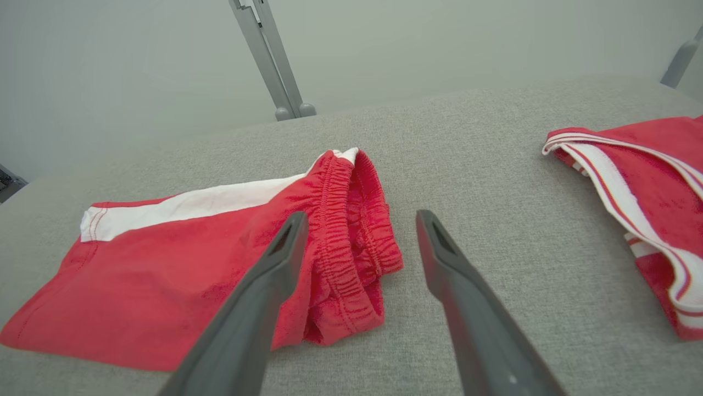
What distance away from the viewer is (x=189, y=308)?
172 millimetres

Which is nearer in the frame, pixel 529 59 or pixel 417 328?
pixel 417 328

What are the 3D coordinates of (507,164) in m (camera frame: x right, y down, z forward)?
(0.141, -0.028, 0.240)

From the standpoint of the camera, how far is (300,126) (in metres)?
0.370

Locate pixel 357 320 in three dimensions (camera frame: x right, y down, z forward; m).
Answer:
(0.005, 0.070, 0.152)

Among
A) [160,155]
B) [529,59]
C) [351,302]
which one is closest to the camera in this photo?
[351,302]

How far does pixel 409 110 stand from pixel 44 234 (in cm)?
47.5

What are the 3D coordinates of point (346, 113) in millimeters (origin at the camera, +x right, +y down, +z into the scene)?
(-4, -116, 378)

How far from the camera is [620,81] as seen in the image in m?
0.322

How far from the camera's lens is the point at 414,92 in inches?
26.59

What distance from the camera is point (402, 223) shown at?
217 mm

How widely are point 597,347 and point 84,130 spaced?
113.3 cm

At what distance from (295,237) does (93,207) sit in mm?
327

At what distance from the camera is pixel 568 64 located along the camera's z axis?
24.42 inches

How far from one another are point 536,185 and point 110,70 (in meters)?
0.903

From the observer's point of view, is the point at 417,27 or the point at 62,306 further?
the point at 417,27

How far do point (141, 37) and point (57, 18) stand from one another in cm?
18.8

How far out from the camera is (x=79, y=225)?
304 millimetres

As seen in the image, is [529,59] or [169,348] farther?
[529,59]

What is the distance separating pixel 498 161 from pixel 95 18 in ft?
2.750

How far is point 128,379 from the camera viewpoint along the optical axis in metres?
0.179

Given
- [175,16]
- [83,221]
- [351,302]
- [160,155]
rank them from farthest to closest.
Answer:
[175,16] > [160,155] > [83,221] > [351,302]

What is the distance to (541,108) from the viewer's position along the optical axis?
0.297m
